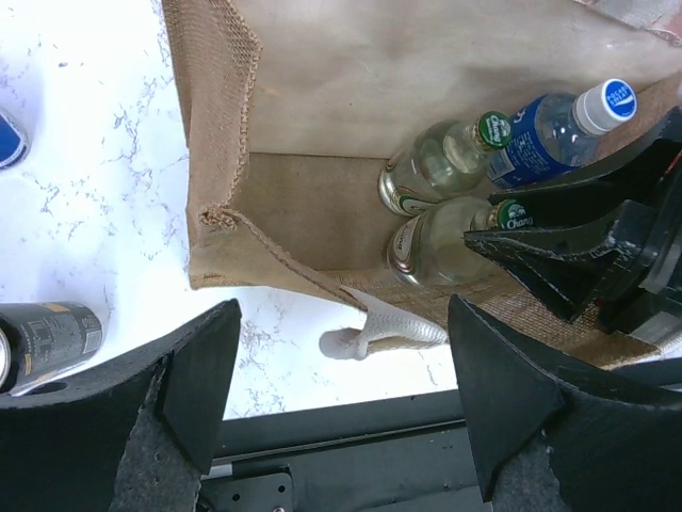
The canvas bag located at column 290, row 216 lies ahead of the gripper tips, along the gripper axis, by 21.1cm.
Laterally, the can located at column 48, row 338 lies away from the gripper tips by 18.5cm left.
To grasp the Pocari Sweat bottle located at column 557, row 130, the jaws have to slide right.
Along the tool axis, the Pocari Sweat bottle located at column 557, row 130 sits beyond the tool tip by 17.7cm.
In the left-right direction, the canvas bag is displaced from the claw by 5.4cm left.
The gripper's remaining advance to be level with the can located at column 48, row 338 is 4.5cm.
